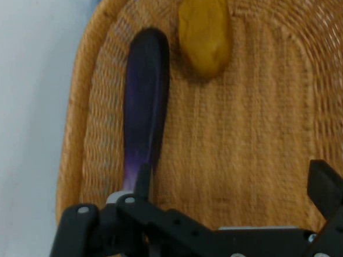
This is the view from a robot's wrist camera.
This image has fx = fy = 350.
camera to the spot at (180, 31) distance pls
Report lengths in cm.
33.3
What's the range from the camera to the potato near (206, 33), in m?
0.321
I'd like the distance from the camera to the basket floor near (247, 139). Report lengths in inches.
13.0
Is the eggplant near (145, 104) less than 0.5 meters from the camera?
Yes
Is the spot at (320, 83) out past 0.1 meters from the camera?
Yes
